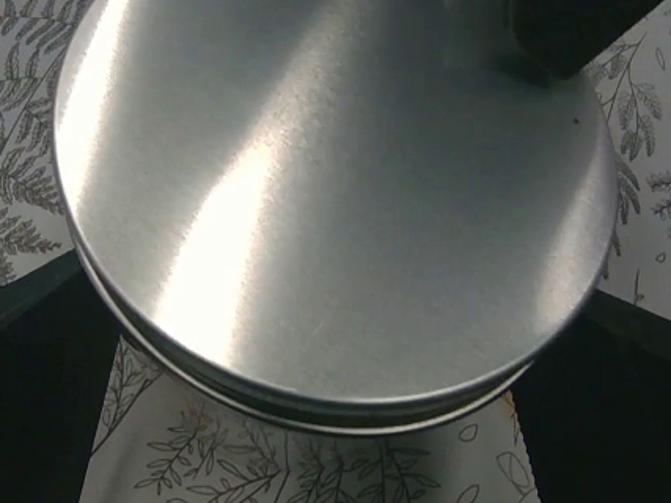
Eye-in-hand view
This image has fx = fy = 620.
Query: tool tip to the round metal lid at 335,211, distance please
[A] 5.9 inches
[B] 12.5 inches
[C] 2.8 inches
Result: [C]
